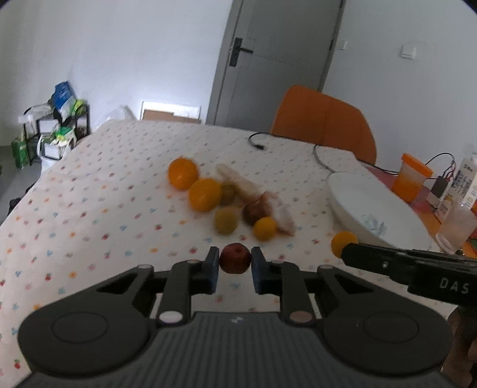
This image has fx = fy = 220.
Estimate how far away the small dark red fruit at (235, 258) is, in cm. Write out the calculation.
True span ≈ 2.1 cm
Edges: (235, 243), (235, 274)
Apparent span = 274 - 243 = 31 px
Depth = focal length × true span / apparent span = 220 × 2.1 / 31 = 14.9 cm
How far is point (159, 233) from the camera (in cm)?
21.4
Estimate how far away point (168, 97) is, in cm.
152.5
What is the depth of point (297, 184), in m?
0.370
